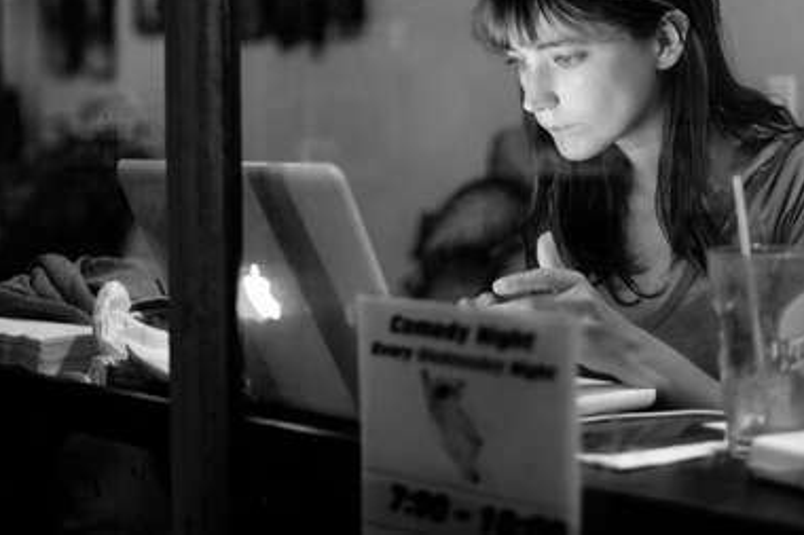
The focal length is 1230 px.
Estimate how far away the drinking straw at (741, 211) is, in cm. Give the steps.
Opposite edges: (736, 175), (746, 257)
True size: about 6.9 cm
Apparent size = sqrt((746 - 736)^2 + (257 - 175)^2) = 83 px
Distance from the camera = focal length * true size / apparent size = 1230 * 6.9 / 83 = 102.3 cm
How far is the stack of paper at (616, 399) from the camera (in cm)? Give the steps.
Opposite edges: (576, 397), (655, 399)
True size: about 8.0 cm
Apparent size = sqrt((655 - 576)^2 + (399 - 397)^2) = 79 px
Distance from the camera = focal length * true size / apparent size = 1230 * 8.0 / 79 = 124.6 cm
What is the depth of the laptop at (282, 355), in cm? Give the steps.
Opposite edges: (122, 160), (353, 418)
True size: about 34.6 cm
Apparent size = sqrt((353 - 122)^2 + (418 - 160)^2) = 346 px
Distance from the camera = focal length * true size / apparent size = 1230 * 34.6 / 346 = 123.0 cm
